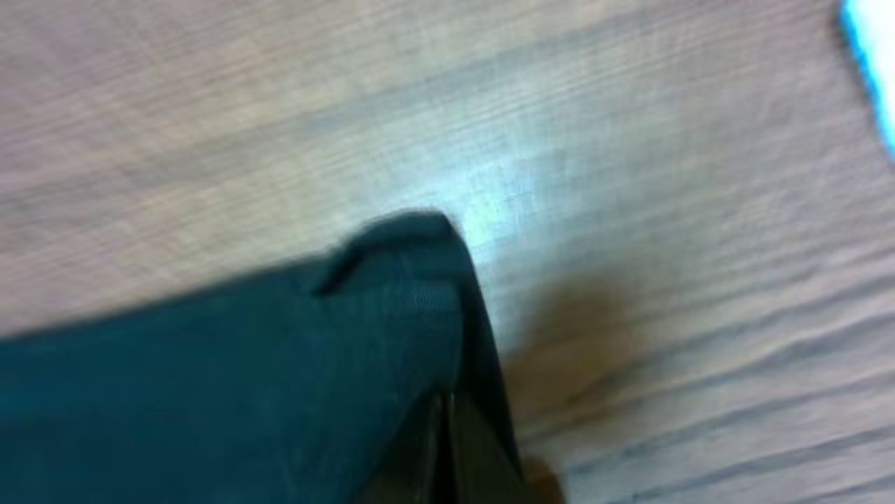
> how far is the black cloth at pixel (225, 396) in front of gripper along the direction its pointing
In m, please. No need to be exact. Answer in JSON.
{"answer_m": 0.03}
